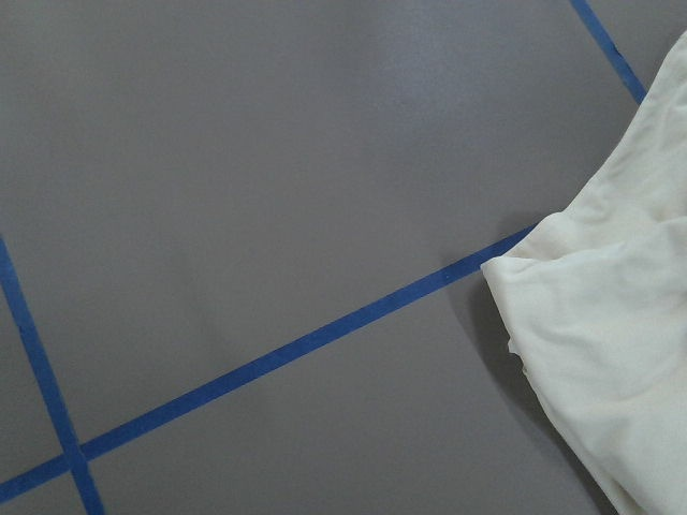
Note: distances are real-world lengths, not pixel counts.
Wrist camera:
Tell me the distance between the spot at (608, 77) and the spot at (638, 408). Round it. Tell me briefly.
Around 20 cm, point to point.
Say the depth of the spot at (608, 77). Round it. Tell me briefly.
Its depth is about 32 cm.
Depth reading at the spot at (222, 70)? Round it. Tell me briefly.
32 cm or so.
How far off is the spot at (228, 241) from whoever took this picture? Round it. Tell me briefly.
30 cm.
Camera distance of the spot at (271, 204)? Round it. Tell me briefly.
30 cm.
How far into the scene is the spot at (638, 408), counting from the camera? Round it. Tell me briefly.
Roughly 28 cm.
